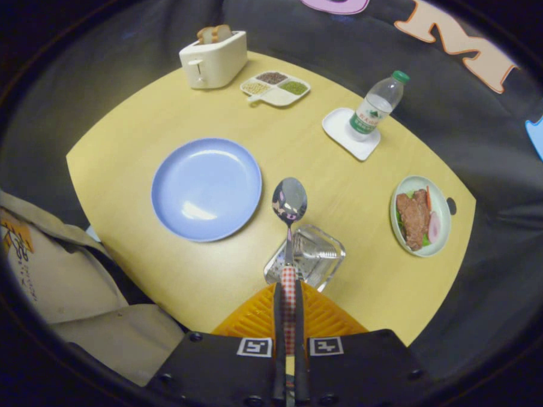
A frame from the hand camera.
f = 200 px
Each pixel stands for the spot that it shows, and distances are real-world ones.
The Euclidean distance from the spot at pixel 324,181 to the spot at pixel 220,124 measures 27.4 cm.
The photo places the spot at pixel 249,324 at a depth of 8.4 cm.
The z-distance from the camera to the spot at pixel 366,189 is 37.7 cm.
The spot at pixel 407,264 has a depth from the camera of 32.8 cm.
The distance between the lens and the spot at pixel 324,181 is 37.7 cm.
